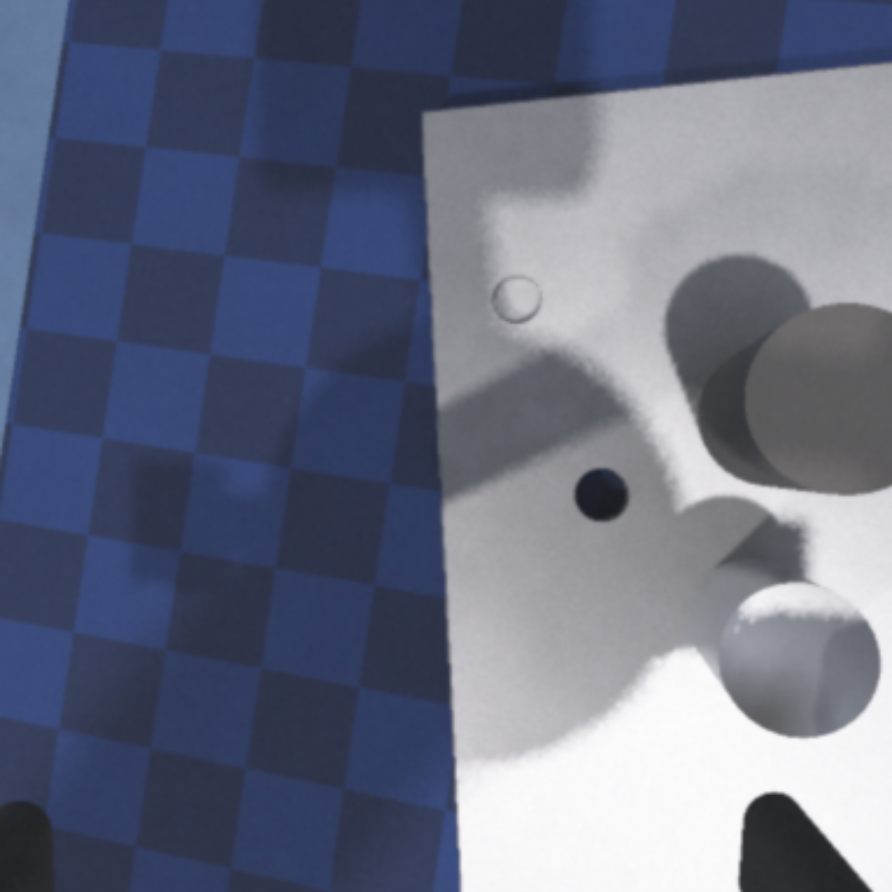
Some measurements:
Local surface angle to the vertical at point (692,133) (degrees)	90
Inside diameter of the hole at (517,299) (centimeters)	1.0
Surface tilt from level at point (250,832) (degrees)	0
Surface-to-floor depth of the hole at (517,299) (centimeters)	0.5
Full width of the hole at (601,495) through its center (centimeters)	1.1
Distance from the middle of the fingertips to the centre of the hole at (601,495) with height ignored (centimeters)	5.1
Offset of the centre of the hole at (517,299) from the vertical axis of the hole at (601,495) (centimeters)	4.2
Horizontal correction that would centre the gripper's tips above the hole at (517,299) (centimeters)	8.2
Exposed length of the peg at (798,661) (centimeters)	4.3
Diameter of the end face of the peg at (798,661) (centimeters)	2.4
